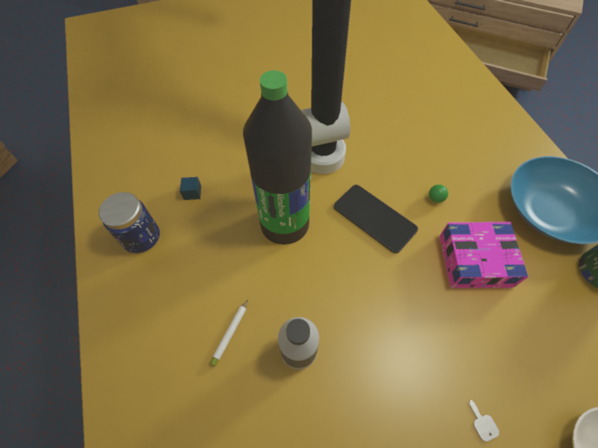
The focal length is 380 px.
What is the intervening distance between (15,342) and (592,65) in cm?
303.5

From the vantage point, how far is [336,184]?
2.379 feet

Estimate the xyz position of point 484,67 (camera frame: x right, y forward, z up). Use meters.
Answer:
(0.433, 0.891, 0.366)

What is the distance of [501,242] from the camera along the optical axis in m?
0.61

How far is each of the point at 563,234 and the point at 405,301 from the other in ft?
1.02

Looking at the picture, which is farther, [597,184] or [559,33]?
[559,33]

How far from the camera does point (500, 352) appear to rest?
569 mm

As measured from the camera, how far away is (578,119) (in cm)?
190.1

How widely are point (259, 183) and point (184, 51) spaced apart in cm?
59.0

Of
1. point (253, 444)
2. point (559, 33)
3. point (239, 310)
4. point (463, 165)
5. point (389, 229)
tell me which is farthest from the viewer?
point (559, 33)

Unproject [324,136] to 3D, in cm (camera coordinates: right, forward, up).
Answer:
(4.3, 65.7, 15.1)

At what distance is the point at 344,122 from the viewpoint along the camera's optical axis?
653 mm

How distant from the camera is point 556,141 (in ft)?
6.00

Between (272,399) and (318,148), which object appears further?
(318,148)

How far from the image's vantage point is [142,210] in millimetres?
604

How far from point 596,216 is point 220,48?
2.853ft

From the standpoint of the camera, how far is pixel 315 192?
0.72m
